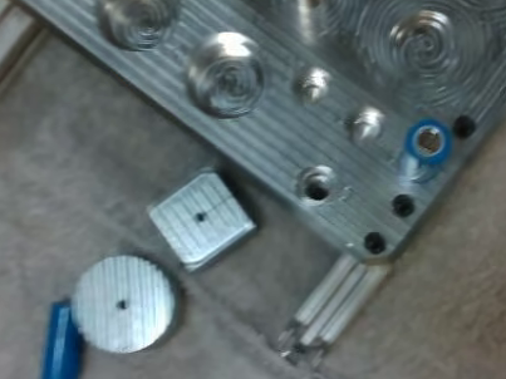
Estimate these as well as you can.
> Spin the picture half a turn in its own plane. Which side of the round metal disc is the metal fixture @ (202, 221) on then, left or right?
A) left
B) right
A) left
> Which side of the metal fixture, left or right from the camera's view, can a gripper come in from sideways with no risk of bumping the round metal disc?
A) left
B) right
B) right
